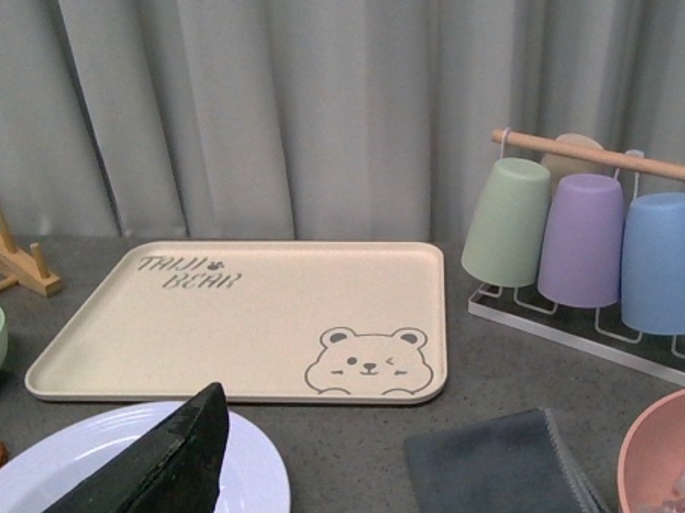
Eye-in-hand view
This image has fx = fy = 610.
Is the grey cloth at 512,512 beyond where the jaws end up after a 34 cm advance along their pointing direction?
no
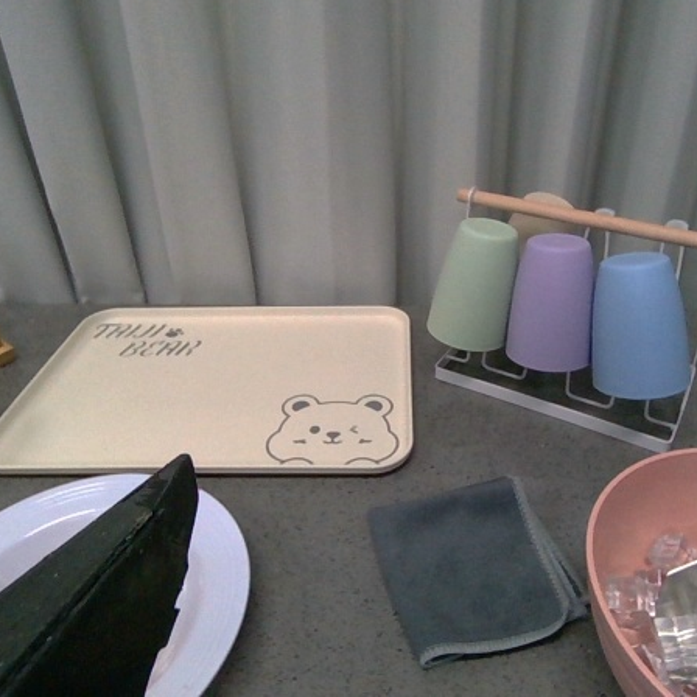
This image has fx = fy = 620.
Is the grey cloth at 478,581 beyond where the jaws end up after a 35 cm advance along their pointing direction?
no
